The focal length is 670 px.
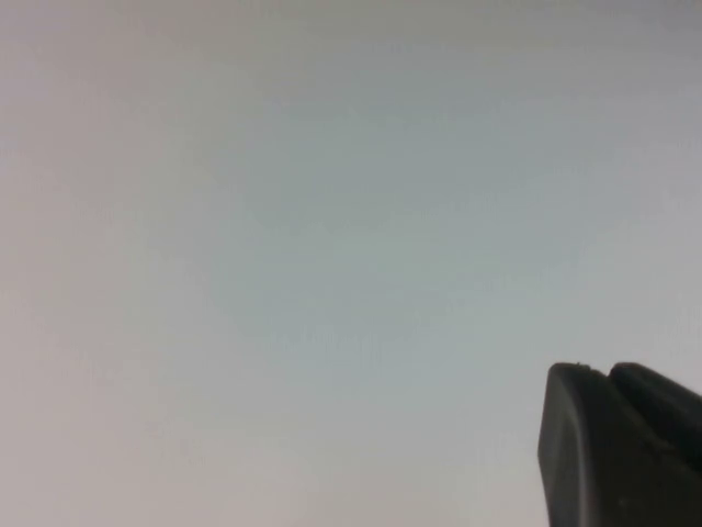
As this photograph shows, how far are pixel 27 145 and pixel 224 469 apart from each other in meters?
0.222

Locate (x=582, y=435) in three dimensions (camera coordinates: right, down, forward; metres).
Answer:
(0.031, 0.023, 0.092)

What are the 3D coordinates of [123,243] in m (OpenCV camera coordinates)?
(-0.132, -0.015, 0.385)

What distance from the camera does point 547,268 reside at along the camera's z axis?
1.294 feet

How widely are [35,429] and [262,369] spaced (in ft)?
0.466

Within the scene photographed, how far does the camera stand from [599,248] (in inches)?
15.47

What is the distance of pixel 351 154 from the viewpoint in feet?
1.236

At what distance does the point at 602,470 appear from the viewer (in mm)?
81

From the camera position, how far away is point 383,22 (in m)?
0.364

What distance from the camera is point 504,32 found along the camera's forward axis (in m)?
0.367

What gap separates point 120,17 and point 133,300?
156 mm

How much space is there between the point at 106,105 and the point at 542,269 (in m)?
0.264

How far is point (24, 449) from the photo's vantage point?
40.9cm

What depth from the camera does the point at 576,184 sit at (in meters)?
0.385

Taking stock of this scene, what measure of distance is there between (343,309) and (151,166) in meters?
0.136

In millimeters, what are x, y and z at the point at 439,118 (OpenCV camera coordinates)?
(48, -85, 374)

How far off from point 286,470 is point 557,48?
295 millimetres

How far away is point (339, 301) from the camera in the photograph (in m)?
0.395
